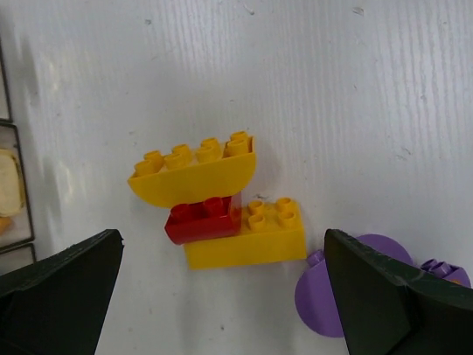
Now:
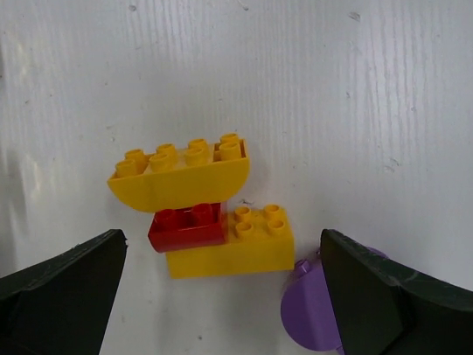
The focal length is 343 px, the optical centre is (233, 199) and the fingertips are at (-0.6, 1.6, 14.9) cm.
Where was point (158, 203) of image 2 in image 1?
[173, 198]
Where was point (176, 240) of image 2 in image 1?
[190, 232]
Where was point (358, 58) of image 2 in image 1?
[364, 51]
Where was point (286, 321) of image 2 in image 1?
[300, 310]
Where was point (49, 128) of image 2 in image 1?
[78, 136]
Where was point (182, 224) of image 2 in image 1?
[195, 217]
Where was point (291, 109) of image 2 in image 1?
[300, 105]
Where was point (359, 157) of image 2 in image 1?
[370, 148]
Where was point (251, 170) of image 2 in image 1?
[258, 165]
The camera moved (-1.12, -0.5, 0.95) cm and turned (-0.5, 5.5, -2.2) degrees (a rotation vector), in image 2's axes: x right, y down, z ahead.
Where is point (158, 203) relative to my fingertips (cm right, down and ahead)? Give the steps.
Match in image 1: (173, 198)
Lens distortion: small
With the camera's turn undone = (173, 198) rotated by (0.5, -5.5, 2.2) degrees = (139, 192)
Disparity in x = 139 - 158 = -19 px
Pixels from centre = 139 - 233 = -94 px
Depth = (focal length * move right - pixels from centre * move ahead) / disparity = (343 * (-1.12) - (-94) * 0.95) / (-19) = (-384.16 - (-89.3)) / (-19) = -294.86 / (-19) = 15.5 cm
Right of the camera = (x - centre x) * depth / focal length = (158 - 233) * 15.5 / 343 = -3.4 cm
Down from the camera = (y - centre y) * depth / focal length = (203 - 199) * 15.5 / 343 = 0.2 cm
Offset = (right, down, depth) - fingertips = (-3.4, 0.2, 15.5) - (-0.6, 1.6, 14.9) = (-2.8, -1.4, 0.6) cm
Would the fingertips close on that exact spot? maybe
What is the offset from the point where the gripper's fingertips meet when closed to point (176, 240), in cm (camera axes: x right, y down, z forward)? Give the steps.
Match in image 1: (190, 232)
Lens distortion: small
With the camera's turn undone = (190, 232) rotated by (0.5, -5.5, 2.2) degrees = (155, 227)
Disparity in x = 155 - 176 = -21 px
Pixels from centre = 155 - 233 = -78 px
Depth = (focal length * move right - pixels from centre * move ahead) / disparity = (343 * (-1.12) - (-78) * 0.95) / (-21) = (-384.16 - (-74.1)) / (-21) = -310.06 / (-21) = 14.8 cm
Right of the camera = (x - centre x) * depth / focal length = (176 - 233) * 14.8 / 343 = -2.5 cm
Down from the camera = (y - centre y) * depth / focal length = (240 - 199) * 14.8 / 343 = 1.8 cm
Offset = (right, down, depth) - fingertips = (-2.5, 1.8, 14.8) - (-0.6, 1.6, 14.9) = (-1.9, 0.2, -0.1) cm
Would the fingertips close on that exact spot? yes
